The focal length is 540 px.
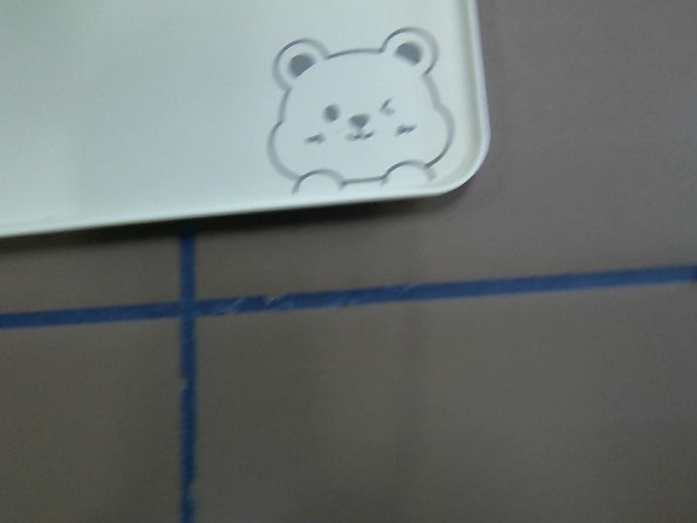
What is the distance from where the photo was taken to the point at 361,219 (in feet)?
1.087

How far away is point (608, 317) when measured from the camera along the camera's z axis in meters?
0.315

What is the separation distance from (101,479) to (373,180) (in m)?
0.241

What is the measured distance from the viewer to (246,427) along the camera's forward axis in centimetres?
32.0

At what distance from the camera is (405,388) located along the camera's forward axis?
31.7 centimetres

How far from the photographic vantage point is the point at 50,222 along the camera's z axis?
33.7 centimetres

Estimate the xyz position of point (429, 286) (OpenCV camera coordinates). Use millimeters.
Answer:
(48, 15, 323)

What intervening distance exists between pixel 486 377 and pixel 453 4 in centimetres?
23.2

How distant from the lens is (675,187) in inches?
12.65

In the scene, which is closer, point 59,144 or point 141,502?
point 141,502

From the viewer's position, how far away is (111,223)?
1.084ft

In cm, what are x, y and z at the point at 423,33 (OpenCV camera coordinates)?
(4.7, -14.4, 34.2)

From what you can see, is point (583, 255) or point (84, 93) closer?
point (583, 255)

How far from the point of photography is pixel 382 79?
340 mm

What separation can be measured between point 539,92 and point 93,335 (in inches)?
12.31

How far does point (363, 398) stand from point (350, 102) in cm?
18.1

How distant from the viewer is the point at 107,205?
0.340 m

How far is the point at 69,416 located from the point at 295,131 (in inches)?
8.68

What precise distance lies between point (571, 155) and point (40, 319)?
13.41 inches

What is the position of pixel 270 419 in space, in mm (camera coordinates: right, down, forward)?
(-46, 93, 320)

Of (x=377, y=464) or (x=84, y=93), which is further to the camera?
(x=84, y=93)
